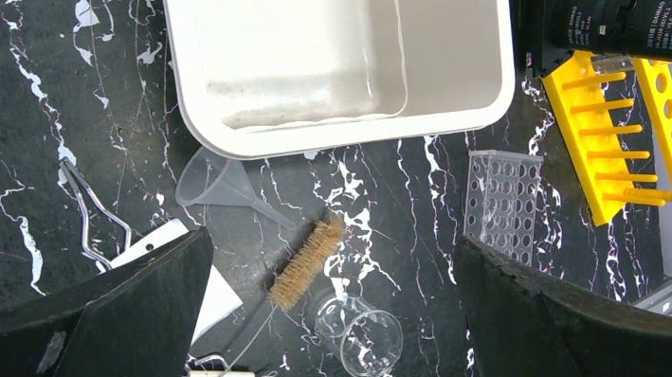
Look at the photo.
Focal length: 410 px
[INFO] the brush at (321, 244) horizontal offset from tool tip: 1.0 cm to the left
